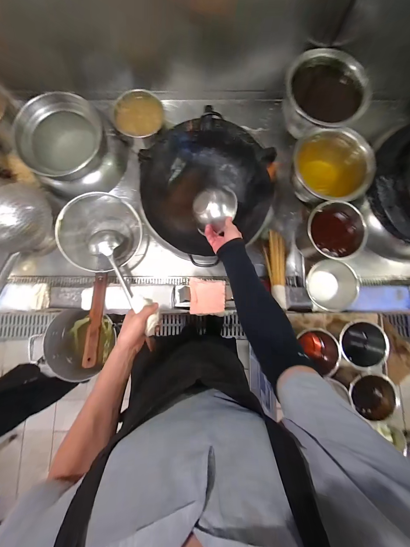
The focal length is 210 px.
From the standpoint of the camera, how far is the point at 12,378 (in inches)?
33.39

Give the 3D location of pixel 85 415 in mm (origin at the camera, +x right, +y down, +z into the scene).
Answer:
(-231, 274, 398)

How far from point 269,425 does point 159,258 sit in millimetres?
692

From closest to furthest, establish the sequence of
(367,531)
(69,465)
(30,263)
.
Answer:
(367,531) → (69,465) → (30,263)

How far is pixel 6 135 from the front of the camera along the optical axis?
783mm

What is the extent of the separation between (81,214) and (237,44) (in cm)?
114.2

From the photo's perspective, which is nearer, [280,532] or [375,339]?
[280,532]

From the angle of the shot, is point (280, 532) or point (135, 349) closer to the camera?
point (280, 532)

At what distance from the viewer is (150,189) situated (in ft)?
2.40

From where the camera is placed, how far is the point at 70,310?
0.98 metres

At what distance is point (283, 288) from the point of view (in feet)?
2.32

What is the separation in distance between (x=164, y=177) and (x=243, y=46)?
35.78 inches

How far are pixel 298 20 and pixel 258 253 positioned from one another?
1.02 m

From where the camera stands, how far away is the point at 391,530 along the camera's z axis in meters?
0.16

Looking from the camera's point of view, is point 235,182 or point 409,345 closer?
point 235,182

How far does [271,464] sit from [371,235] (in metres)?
0.93

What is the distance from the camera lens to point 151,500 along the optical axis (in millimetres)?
200

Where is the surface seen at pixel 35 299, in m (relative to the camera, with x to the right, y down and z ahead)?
(-0.585, 0.089, 0.711)

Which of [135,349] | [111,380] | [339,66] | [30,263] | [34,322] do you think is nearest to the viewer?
[111,380]

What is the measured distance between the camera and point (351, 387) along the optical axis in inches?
25.74

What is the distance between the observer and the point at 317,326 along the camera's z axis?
74.6 centimetres

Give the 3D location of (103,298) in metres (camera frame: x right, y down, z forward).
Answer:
(-0.354, 0.086, 0.718)

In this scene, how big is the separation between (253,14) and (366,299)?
1.33 metres
